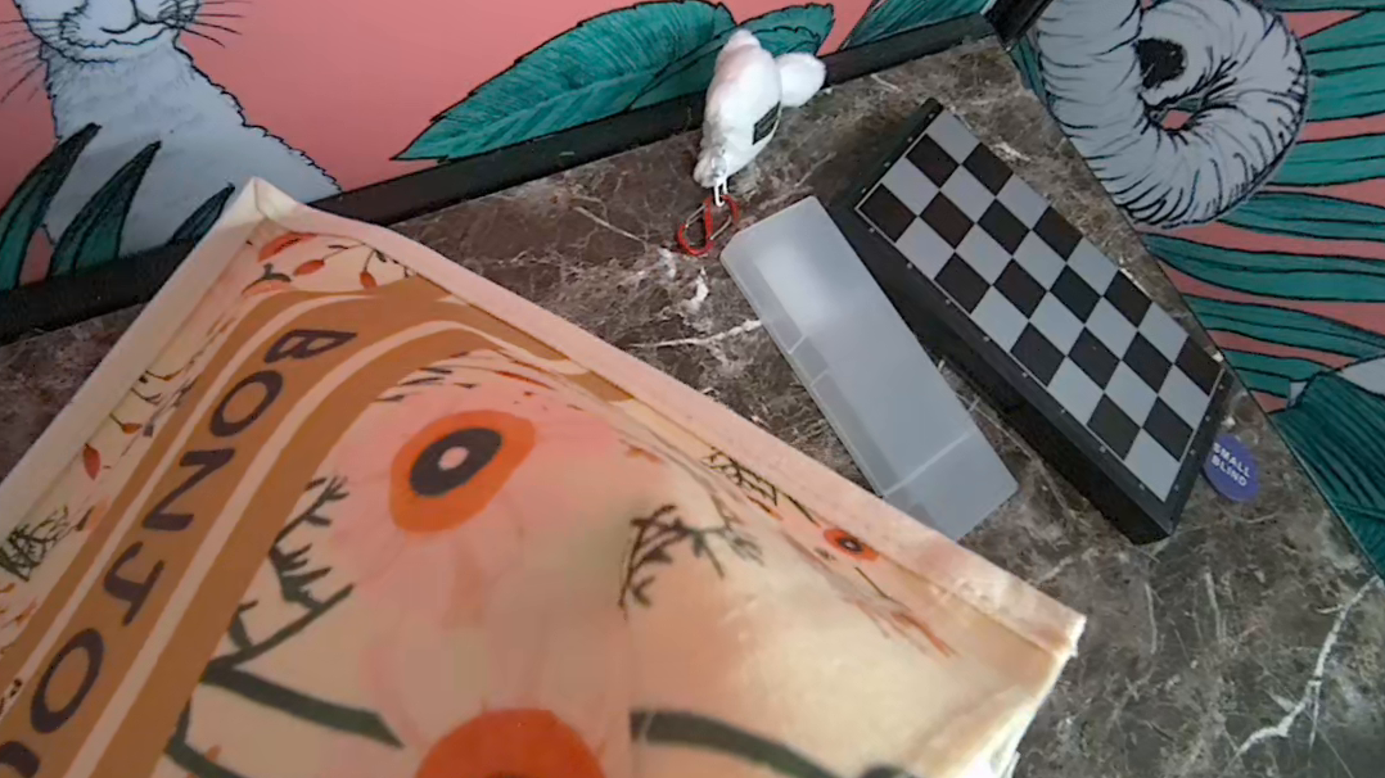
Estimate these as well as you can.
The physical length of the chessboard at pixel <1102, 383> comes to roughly 27.6 centimetres.
